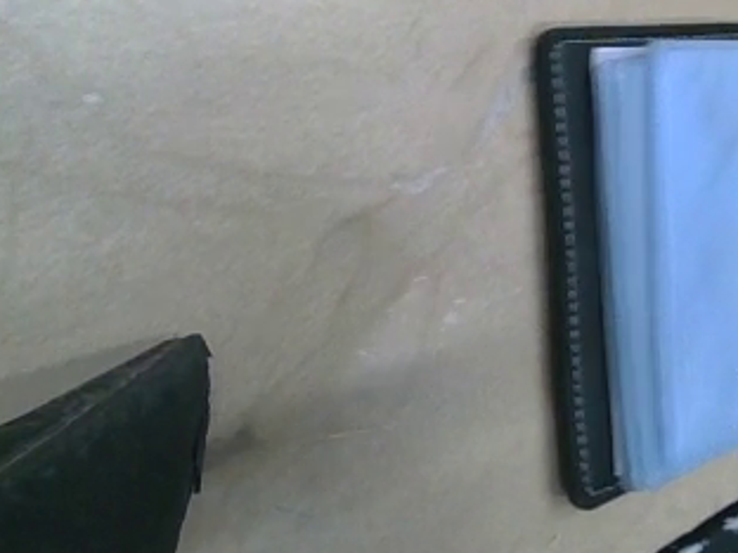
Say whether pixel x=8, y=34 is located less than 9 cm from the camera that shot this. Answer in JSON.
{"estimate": false}

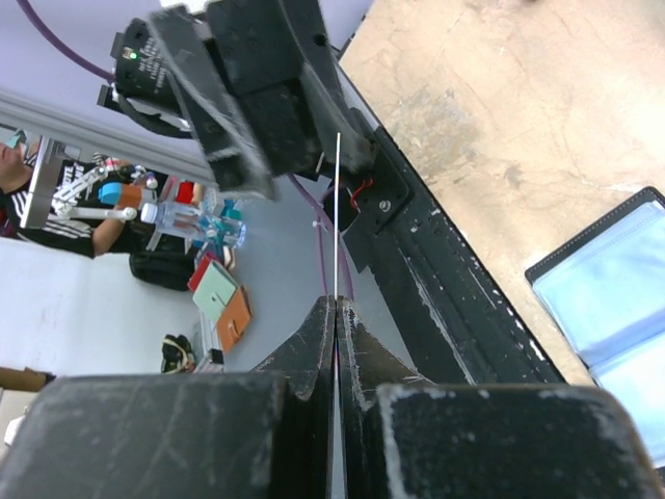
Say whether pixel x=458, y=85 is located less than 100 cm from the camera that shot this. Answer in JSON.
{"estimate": true}

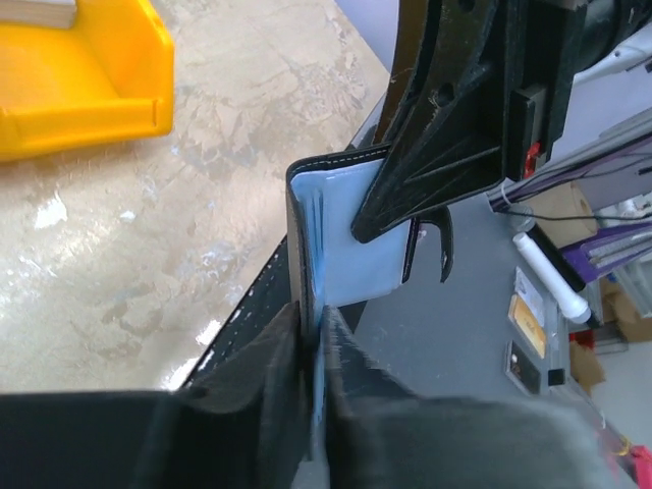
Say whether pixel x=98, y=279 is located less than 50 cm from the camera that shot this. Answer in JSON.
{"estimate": true}

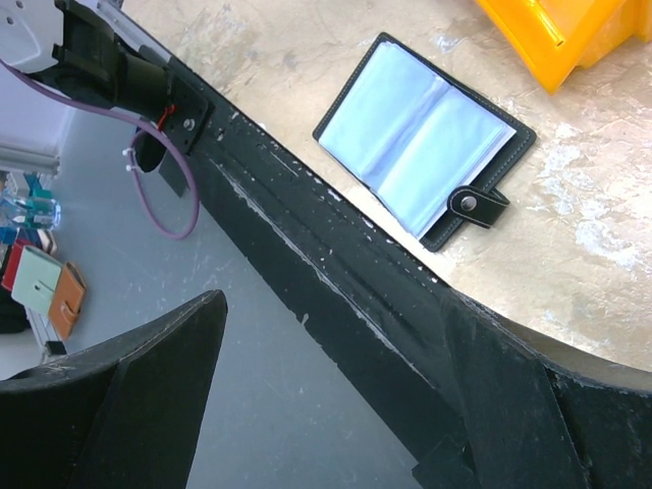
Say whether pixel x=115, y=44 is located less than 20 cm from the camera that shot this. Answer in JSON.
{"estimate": false}

